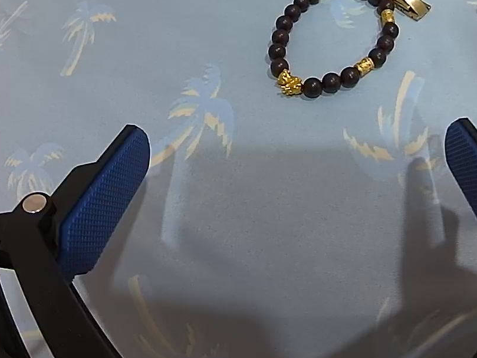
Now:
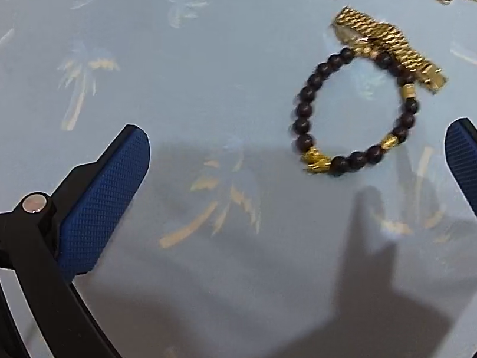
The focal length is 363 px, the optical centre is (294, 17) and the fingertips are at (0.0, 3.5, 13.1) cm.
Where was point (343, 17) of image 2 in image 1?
out of view
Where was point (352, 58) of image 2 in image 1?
out of view
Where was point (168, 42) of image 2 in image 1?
out of view
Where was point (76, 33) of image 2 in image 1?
out of view
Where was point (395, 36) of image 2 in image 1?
out of view
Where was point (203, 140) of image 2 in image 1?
[184, 72]
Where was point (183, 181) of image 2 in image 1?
[162, 110]
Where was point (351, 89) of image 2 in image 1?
[329, 19]
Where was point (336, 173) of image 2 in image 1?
[310, 95]
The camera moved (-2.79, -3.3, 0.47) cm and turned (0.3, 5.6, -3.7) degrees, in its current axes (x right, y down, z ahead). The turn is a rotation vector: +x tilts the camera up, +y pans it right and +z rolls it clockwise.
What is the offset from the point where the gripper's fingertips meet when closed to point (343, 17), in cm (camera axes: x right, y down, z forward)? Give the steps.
Same point in image 1: out of view, so can't triangulate
Depth ≈ 19.9 cm
Right of the camera = (x − centre x) × depth / focal length = (343 − 294) × 19.9 / 363 = 2.7 cm
Down from the camera = (y − centre y) × depth / focal length = (17 − 17) × 19.9 / 363 = 0.0 cm
From the fingertips = (right, down, depth) − fingertips = (2.7, 0.0, 19.9) − (0.0, 3.5, 13.1) = (2.7, -3.5, 6.8) cm
Would closing now pinch that exact spot? no
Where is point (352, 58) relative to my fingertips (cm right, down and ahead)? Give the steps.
Same point in image 1: out of view, so can't triangulate
Depth ≈ 18.5 cm
Right of the camera = (x − centre x) × depth / focal length = (352 − 294) × 18.5 / 363 = 3.0 cm
Down from the camera = (y − centre y) × depth / focal length = (58 − 17) × 18.5 / 363 = 2.1 cm
From the fingertips = (right, down, depth) − fingertips = (3.0, 2.1, 18.5) − (0.0, 3.5, 13.1) = (3.0, -1.4, 5.4) cm
Would closing now pinch that exact spot? no
